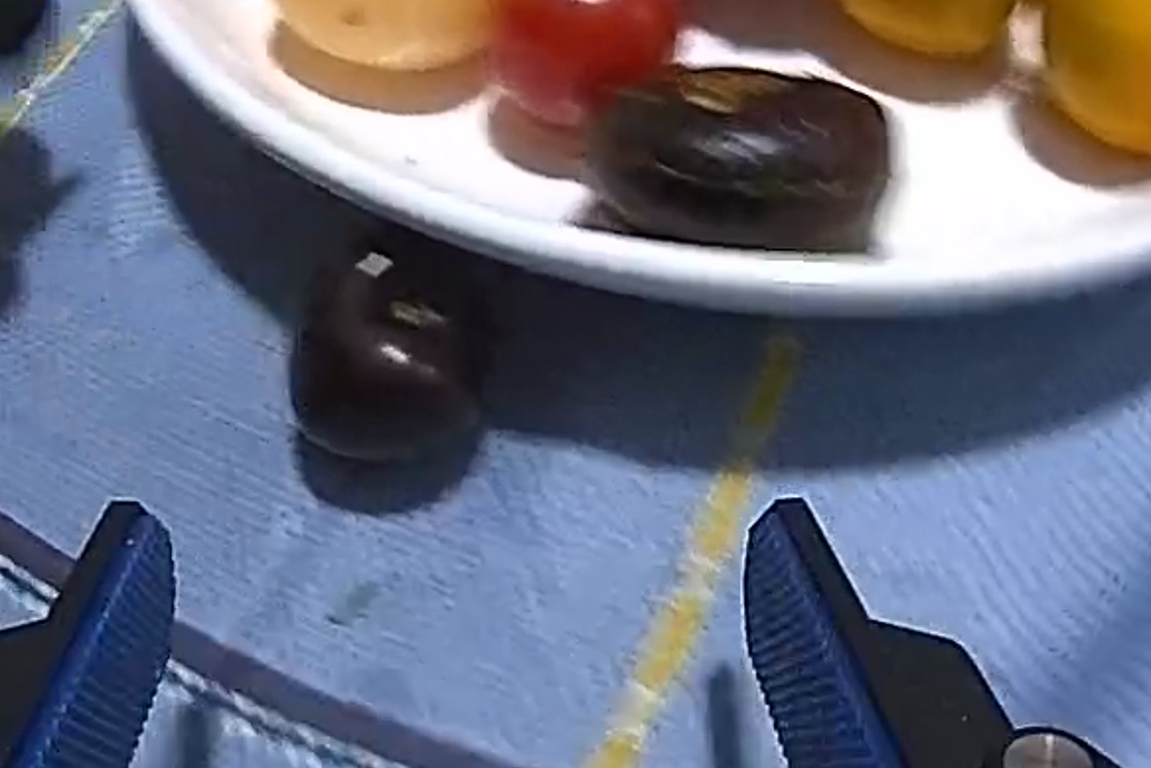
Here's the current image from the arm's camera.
Could you work out the distance between the dark fruit at (x=703, y=151) and the white plate at (x=999, y=204) in inches?
Answer:
About 2.4 inches.
How long is the dark fruit at (x=703, y=151) in actual size in inches?
Answer:
About 1.5 inches.
